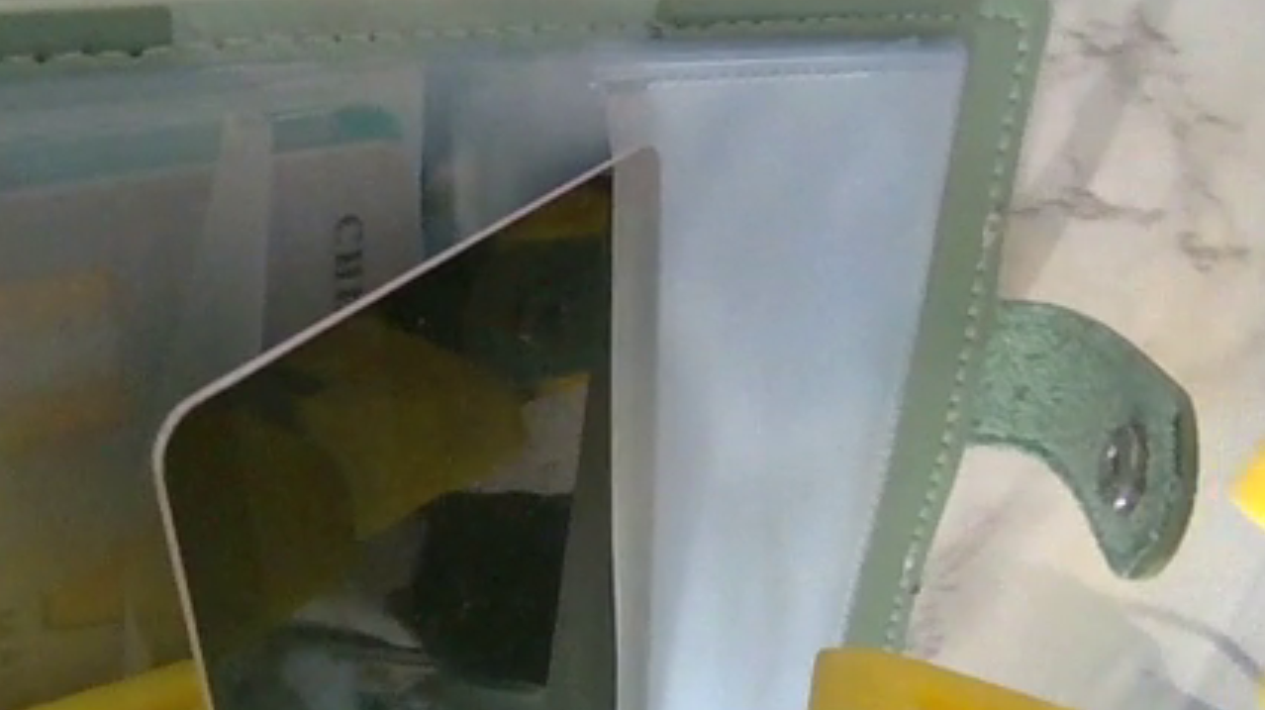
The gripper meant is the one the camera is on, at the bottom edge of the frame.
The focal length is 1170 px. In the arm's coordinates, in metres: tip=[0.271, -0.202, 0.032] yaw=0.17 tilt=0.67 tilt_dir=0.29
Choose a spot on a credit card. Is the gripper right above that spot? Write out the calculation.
Credit card: pixel (402, 619)
Where the gripper would land: (505, 657)
Offset right in the image ≈ -0.010 m
Offset up in the image ≈ 0.010 m
Image right, in the arm's axes = (cos(yaw), sin(yaw)) = (cos(0.17), sin(0.17)) = (0.986, 0.169)
Image up, in the arm's axes = (-sin(yaw), cos(yaw)) = (-0.169, 0.986)
Move = offset right * image right + offset up * image up = -0.010 * (0.986, 0.169) + 0.010 * (-0.169, 0.986) = (-0.012, 0.008) m
Goal = tip + move = (0.271, -0.202) + (-0.012, 0.008) = (0.259, -0.194) m
Distance to move = sqrt((-0.012)^2 + 0.008^2) = 0.014 m
Lined up (within 0.02 m)? 0.014 < 0.02, so yes
